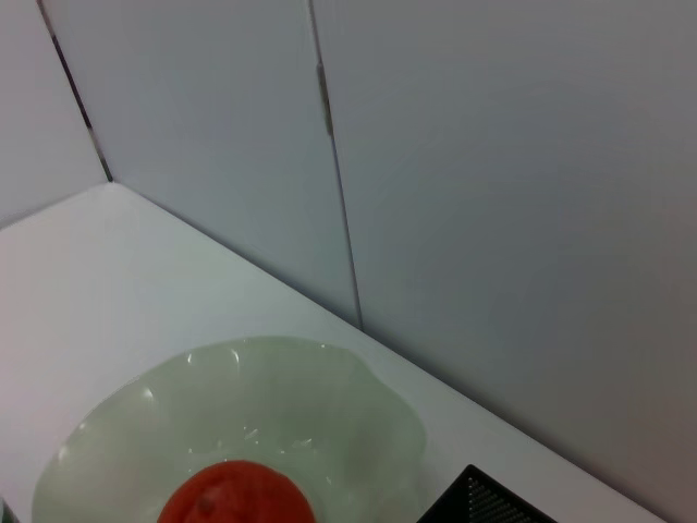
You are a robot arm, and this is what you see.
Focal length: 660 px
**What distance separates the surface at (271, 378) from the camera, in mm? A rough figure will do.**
436

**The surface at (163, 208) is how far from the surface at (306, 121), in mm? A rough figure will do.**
313

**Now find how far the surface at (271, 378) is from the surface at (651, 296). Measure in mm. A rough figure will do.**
238

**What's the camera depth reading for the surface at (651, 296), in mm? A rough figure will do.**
311

